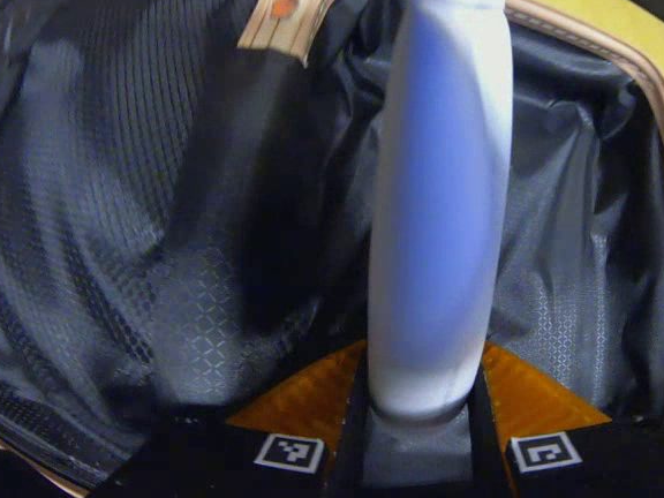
Out of the spot at pixel [367, 152] and the spot at pixel [266, 281], closest to the camera is the spot at pixel [266, 281].
Of the spot at pixel [269, 120] and the spot at pixel [558, 238], the one farther from the camera is the spot at pixel [558, 238].
When the spot at pixel [158, 168] and the spot at pixel [402, 189] are compared by camera distance, the farther is the spot at pixel [158, 168].
Seen from the camera, the spot at pixel [436, 424] lies at a depth of 11 cm.
From the spot at pixel [269, 120] to the spot at pixel [436, 424] it is 13 cm.
